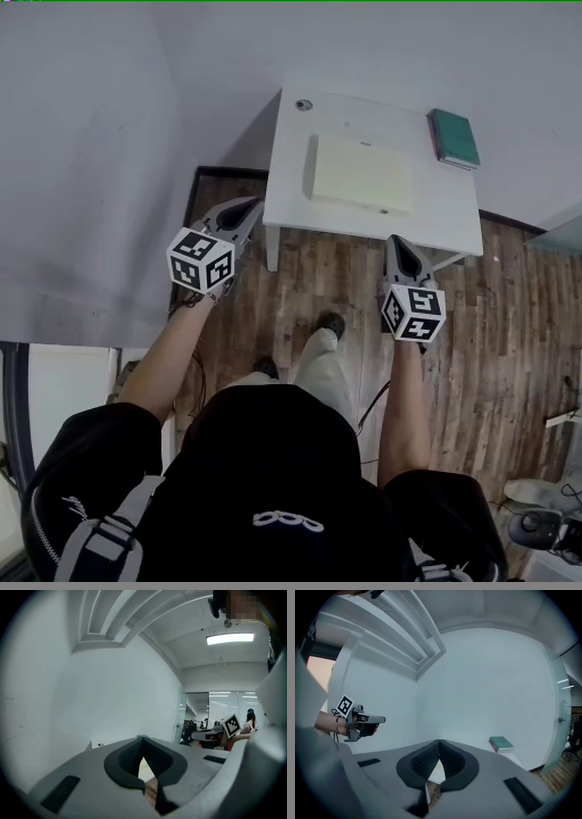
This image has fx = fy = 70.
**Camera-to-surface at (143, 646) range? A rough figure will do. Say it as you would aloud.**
One hundred four centimetres

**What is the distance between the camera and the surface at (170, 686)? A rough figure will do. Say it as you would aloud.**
One hundred seventy-two centimetres

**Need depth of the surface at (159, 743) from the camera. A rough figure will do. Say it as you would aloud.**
Nine centimetres

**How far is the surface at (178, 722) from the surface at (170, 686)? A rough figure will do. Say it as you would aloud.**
One hundred twenty centimetres

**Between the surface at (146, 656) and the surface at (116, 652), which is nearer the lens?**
The surface at (116, 652)

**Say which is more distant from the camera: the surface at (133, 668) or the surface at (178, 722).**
The surface at (178, 722)

